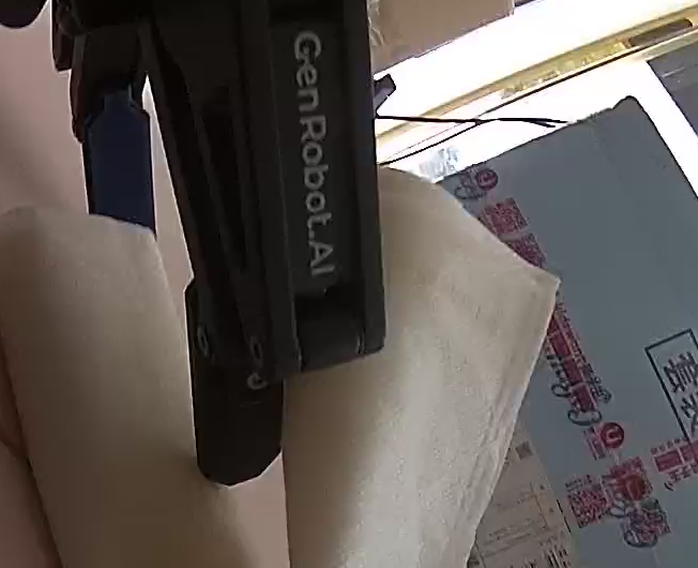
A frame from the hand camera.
Ranking the spot at pixel x=60, y=224 and the spot at pixel x=142, y=166 by distance from the camera, which comes out farther?
Answer: The spot at pixel x=142, y=166
Say the depth of the spot at pixel x=11, y=69. Use m.
Answer: About 0.27 m
Going by depth from the camera, is the spot at pixel x=688, y=430 the nearer one relative to the spot at pixel x=691, y=46?
Answer: Yes
Find the distance between the spot at pixel x=82, y=318 and the camera. Use m.
Answer: About 0.18 m
What is the distance between the camera and the spot at pixel x=332, y=499? Use m.
Answer: About 0.13 m
Estimate the true distance between the spot at pixel x=82, y=318 and the spot at pixel x=11, y=69. Use m.
Answer: About 0.14 m
how far the spot at pixel x=691, y=46 from the spot at pixel x=332, y=499
Use m.
Answer: About 2.80 m
